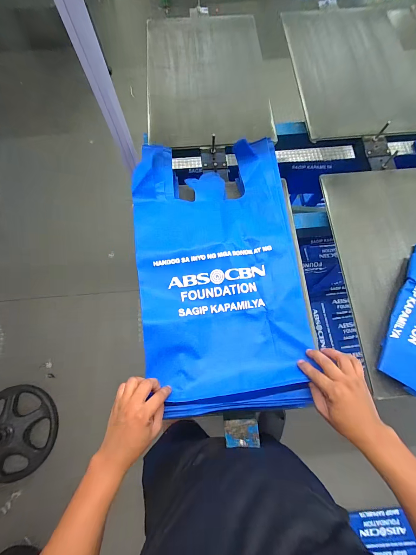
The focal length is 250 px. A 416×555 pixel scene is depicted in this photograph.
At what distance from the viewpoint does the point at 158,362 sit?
0.475 m

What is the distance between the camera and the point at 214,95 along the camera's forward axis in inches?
31.83

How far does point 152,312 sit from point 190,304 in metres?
0.079

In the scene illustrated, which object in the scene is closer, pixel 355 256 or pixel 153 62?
pixel 355 256

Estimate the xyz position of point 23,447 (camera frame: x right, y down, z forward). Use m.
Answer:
(-0.891, 0.816, 1.200)

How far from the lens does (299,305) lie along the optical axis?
1.641 ft

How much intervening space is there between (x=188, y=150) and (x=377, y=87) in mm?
644

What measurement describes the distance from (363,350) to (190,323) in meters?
0.420

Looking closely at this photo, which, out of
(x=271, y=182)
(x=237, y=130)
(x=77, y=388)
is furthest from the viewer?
(x=77, y=388)

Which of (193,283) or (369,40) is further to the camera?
(369,40)

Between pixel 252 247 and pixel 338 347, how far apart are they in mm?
1081

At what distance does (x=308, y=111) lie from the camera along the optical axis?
78.8cm

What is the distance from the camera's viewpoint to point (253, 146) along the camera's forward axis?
0.623 meters

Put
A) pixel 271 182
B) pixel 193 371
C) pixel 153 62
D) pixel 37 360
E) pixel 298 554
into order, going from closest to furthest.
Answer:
pixel 298 554, pixel 193 371, pixel 271 182, pixel 153 62, pixel 37 360

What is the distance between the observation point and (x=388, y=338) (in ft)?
1.880

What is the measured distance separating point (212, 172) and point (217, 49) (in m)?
0.544

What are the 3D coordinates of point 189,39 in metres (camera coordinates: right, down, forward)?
(-0.066, -0.850, 0.891)

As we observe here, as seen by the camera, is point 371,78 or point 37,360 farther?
point 37,360

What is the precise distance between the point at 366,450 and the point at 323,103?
925mm

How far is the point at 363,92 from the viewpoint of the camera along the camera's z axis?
2.647 ft

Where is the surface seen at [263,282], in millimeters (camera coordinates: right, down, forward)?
(117, 11, 525)

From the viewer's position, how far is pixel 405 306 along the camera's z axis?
1.933 feet

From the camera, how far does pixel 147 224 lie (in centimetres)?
54.8
